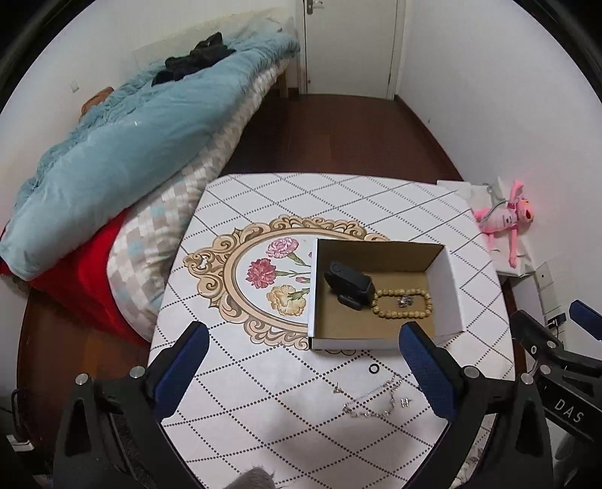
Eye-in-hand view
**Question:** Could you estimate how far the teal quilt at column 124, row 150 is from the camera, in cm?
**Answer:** About 30.3 cm from the camera.

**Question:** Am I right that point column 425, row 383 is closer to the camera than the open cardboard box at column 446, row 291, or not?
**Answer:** Yes.

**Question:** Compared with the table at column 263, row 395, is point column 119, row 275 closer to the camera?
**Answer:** No.

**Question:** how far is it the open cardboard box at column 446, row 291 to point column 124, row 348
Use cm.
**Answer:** Around 101.1 cm.

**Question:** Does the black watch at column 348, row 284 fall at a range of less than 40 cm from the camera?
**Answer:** Yes.

